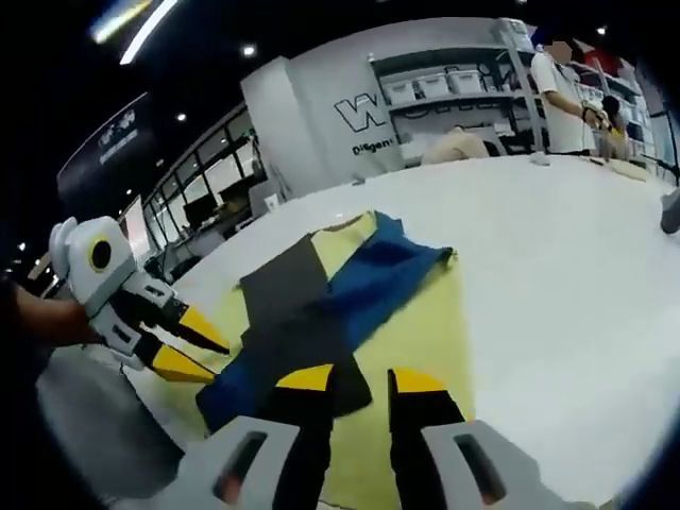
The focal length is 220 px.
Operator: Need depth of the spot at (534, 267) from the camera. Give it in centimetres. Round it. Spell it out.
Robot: eighteen centimetres
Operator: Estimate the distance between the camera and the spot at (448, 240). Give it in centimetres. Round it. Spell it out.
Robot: twenty-eight centimetres
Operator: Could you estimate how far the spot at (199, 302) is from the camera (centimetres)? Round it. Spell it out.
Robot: forty-three centimetres
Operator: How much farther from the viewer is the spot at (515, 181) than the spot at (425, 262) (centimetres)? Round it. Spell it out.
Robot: fourteen centimetres
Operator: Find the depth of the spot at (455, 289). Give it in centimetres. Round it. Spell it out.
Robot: twenty centimetres
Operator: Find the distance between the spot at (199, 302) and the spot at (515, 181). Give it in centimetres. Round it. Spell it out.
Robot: seventy-eight centimetres
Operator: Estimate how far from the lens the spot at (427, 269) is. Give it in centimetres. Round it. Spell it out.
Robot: twenty-four centimetres
